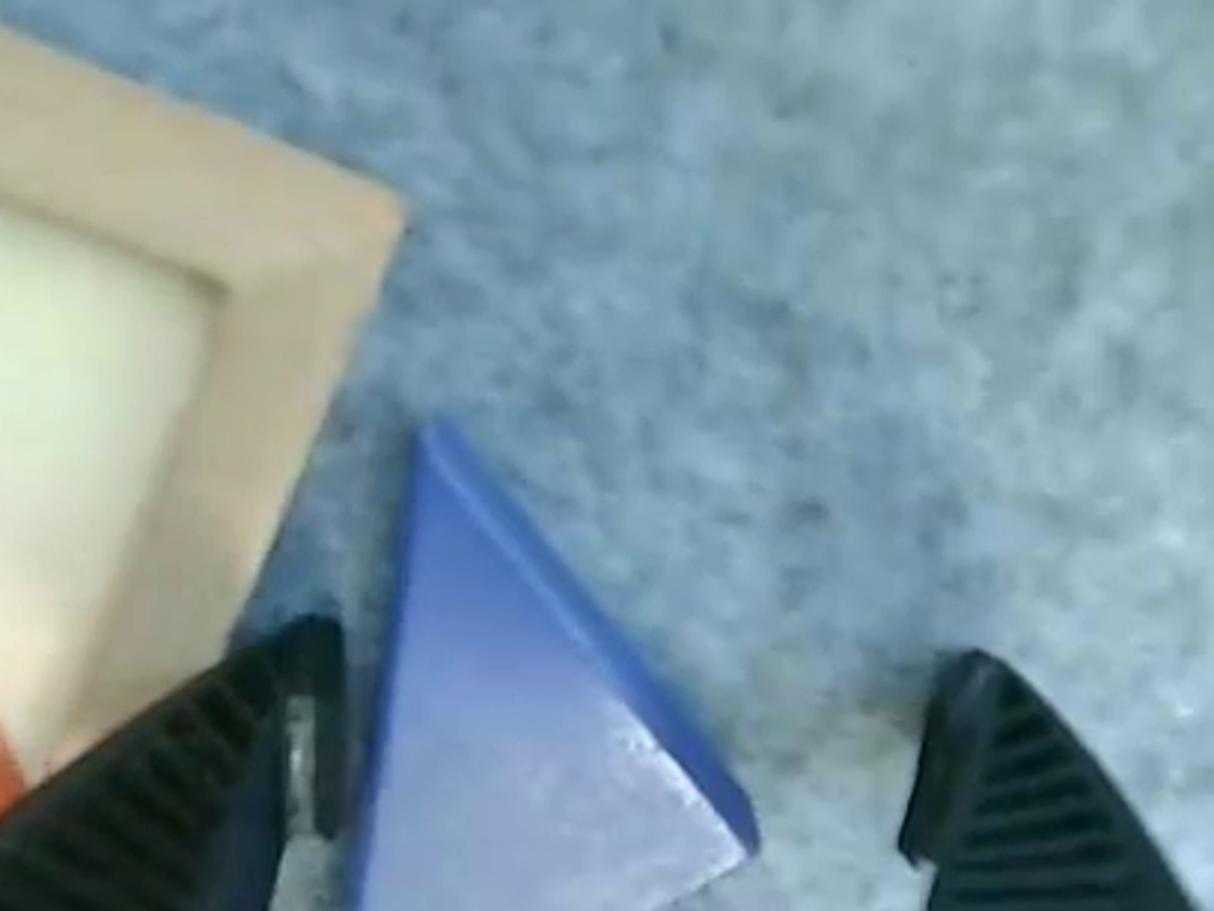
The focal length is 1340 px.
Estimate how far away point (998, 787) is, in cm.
9.6
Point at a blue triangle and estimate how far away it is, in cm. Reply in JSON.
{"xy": [546, 796], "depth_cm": 11.4}
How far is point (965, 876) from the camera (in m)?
0.090
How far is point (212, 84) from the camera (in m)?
0.100
